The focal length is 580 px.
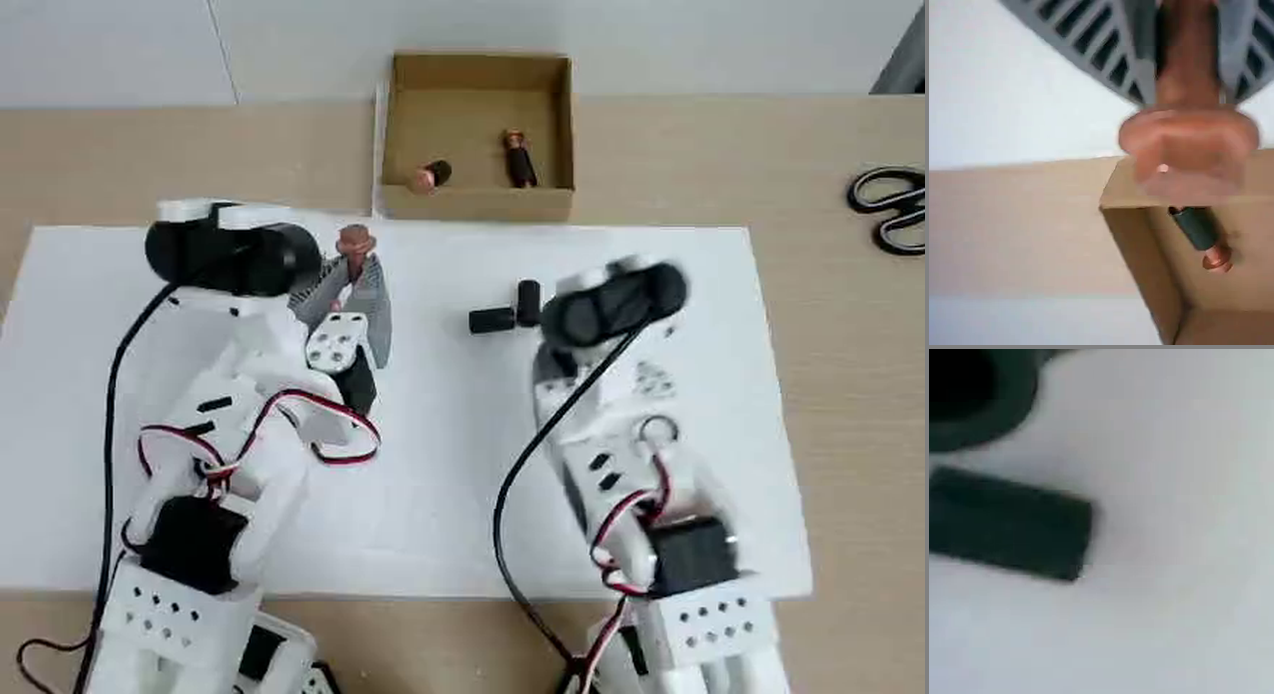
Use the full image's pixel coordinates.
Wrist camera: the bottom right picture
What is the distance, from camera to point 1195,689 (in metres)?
0.199

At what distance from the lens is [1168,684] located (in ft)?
0.659

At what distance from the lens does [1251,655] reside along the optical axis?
0.642 ft

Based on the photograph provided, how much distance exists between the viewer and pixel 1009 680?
0.690 feet

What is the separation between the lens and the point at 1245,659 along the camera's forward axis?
196 mm

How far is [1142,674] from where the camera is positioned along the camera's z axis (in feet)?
0.663

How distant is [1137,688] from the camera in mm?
203

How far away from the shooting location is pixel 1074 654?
20.6 centimetres
